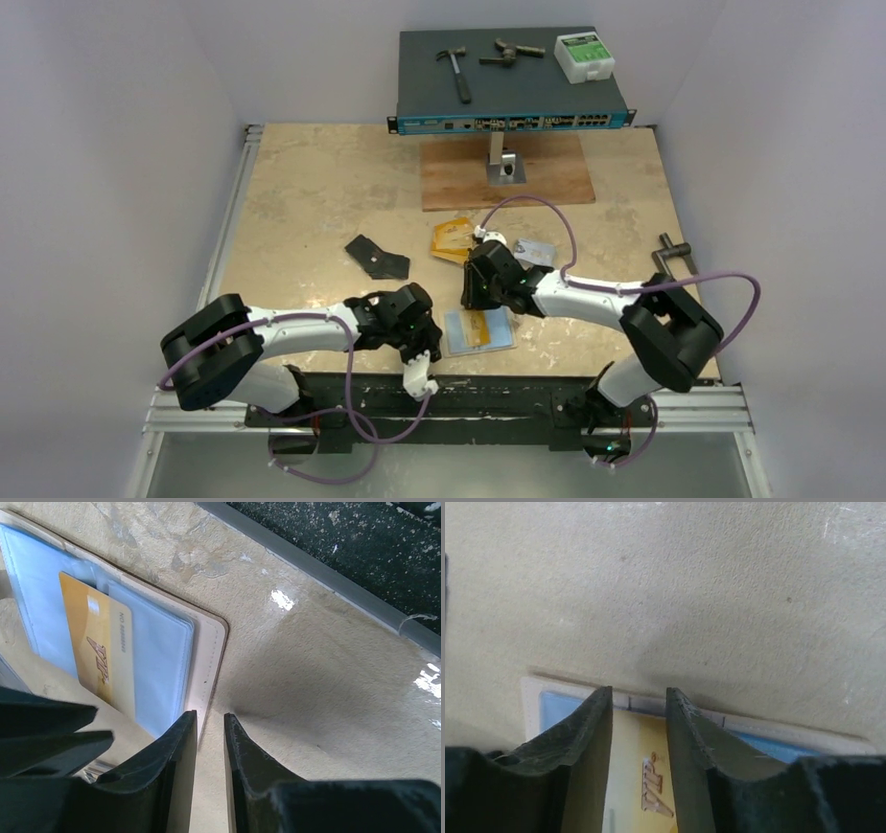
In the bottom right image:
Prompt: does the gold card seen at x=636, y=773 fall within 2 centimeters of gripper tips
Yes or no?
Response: no

